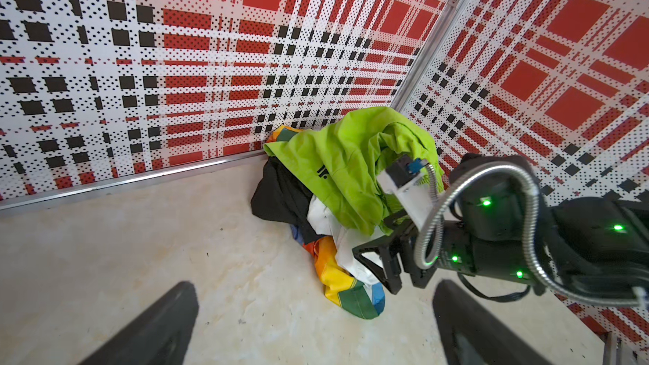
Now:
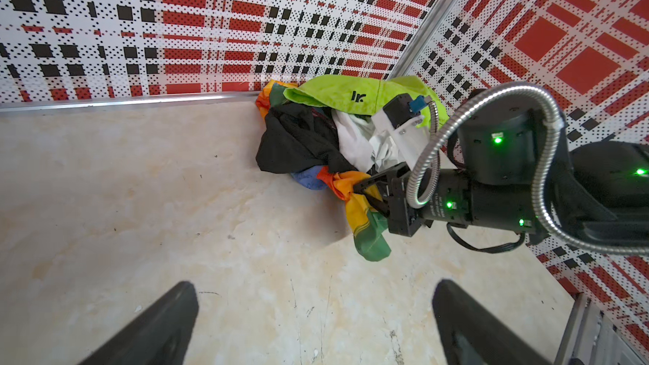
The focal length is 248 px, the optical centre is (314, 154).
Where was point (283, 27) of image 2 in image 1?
[280, 90]
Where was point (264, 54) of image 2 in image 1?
[262, 116]
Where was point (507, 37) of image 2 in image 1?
[493, 79]
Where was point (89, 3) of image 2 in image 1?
[96, 98]
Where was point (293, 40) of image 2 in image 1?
[290, 100]
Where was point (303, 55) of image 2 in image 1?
[300, 111]
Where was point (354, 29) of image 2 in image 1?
[347, 83]
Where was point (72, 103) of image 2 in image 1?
[77, 188]
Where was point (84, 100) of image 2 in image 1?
[88, 184]
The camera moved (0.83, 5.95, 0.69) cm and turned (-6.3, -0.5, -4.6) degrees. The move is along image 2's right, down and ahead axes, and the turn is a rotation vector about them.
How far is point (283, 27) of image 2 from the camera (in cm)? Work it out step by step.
In image 1: (280, 90)
Lens distortion: small, but non-square pixels can throw off triangulation
Estimated depth ≈ 55.6 cm
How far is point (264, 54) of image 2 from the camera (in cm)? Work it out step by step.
In image 1: (262, 116)
Lens distortion: small, but non-square pixels can throw off triangulation
Estimated depth ≈ 58.5 cm
